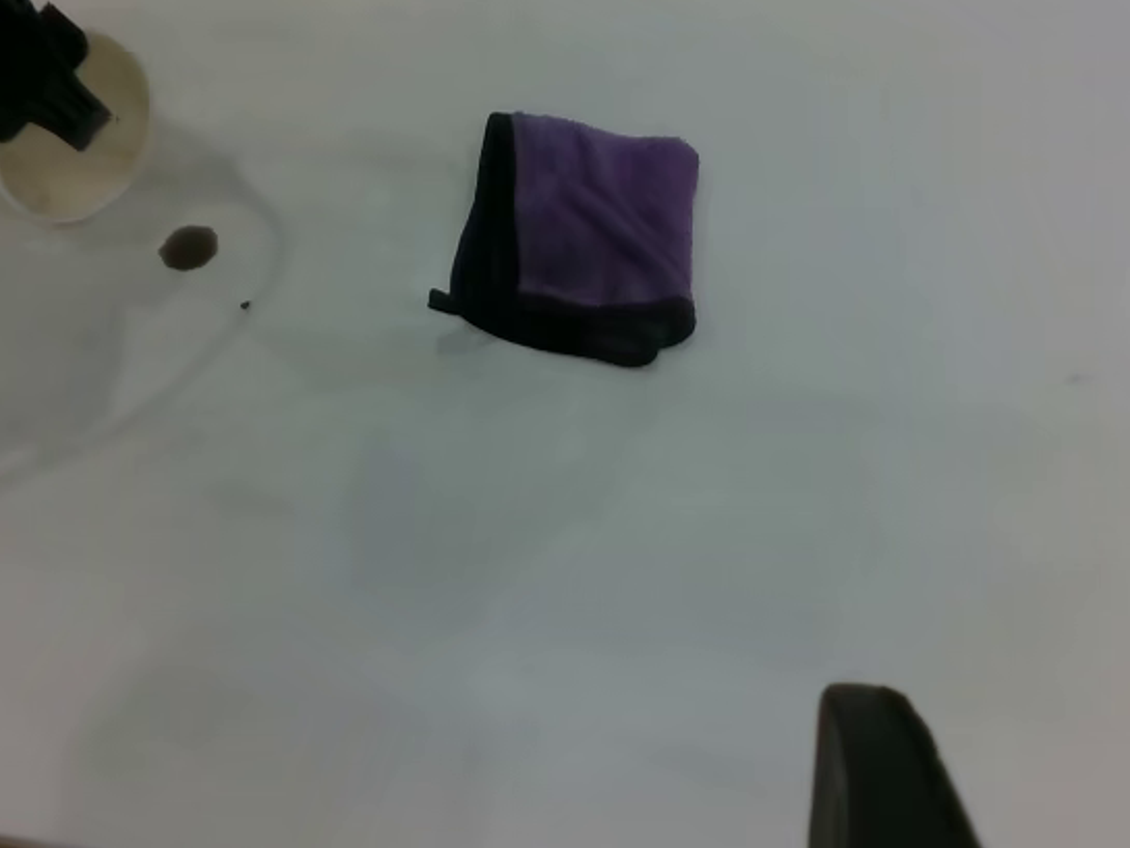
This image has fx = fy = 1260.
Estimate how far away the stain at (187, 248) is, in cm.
58.5
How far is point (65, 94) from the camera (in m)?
0.49
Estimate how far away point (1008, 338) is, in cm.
57.2
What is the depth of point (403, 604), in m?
0.50
